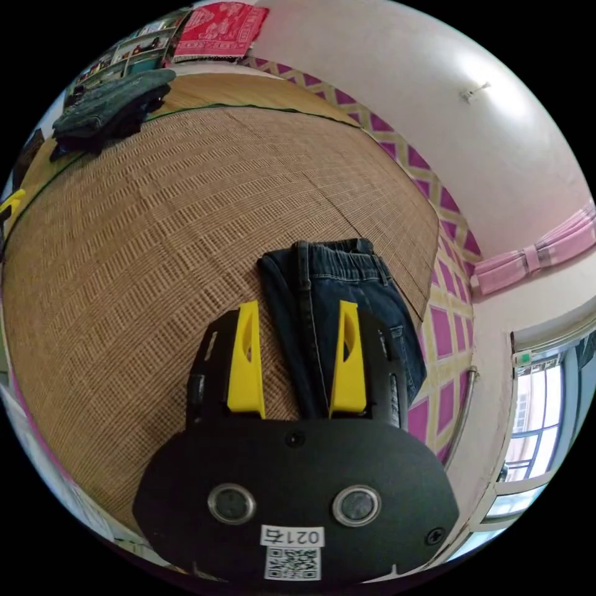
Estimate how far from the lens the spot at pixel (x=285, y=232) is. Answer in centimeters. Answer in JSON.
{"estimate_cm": 20.8}
